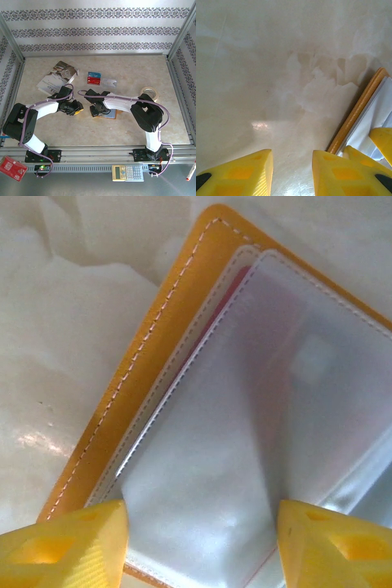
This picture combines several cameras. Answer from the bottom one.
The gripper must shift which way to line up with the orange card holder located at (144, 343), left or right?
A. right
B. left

B

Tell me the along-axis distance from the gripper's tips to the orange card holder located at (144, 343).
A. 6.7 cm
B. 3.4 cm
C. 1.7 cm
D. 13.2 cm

C

